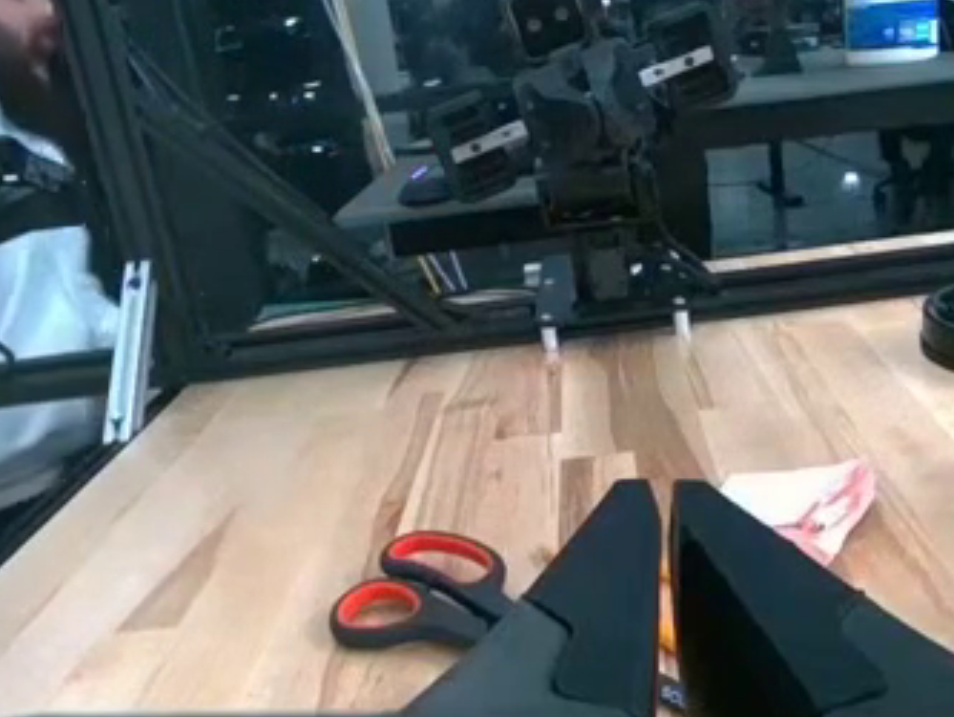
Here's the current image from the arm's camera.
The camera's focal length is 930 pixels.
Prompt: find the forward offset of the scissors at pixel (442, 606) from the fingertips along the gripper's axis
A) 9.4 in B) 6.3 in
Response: A)

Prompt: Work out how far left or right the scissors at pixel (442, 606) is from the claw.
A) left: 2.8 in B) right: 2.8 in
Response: A)

